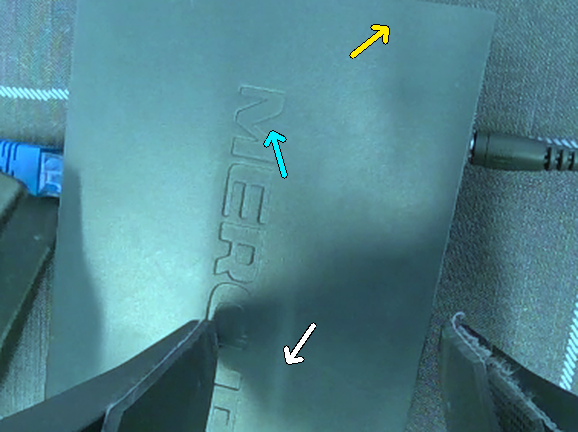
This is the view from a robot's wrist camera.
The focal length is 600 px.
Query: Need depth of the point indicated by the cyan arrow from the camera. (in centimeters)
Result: 14.2
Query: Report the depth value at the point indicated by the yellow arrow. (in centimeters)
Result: 13.3
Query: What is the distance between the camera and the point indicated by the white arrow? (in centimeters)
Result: 14.6
